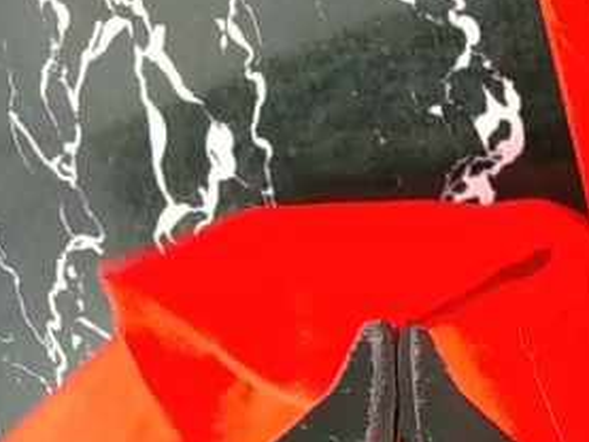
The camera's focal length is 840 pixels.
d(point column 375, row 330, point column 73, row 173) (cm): 23.5
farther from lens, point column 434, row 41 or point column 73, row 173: point column 73, row 173
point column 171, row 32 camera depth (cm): 32.0
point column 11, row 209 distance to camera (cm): 36.7
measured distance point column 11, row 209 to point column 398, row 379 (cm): 28.5
